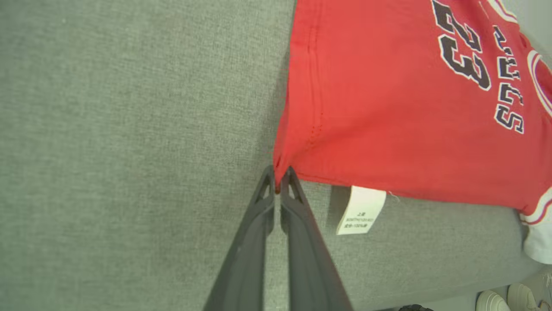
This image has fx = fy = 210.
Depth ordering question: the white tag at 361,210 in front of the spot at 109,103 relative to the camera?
No.
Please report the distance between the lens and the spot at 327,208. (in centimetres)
Roughly 13.0 centimetres.
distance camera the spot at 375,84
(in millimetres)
Roughly 143 millimetres.
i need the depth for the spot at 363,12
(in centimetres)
Roughly 15.0 centimetres.
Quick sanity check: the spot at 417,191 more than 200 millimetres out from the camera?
No.
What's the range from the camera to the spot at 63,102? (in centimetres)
Roughly 9.2 centimetres.
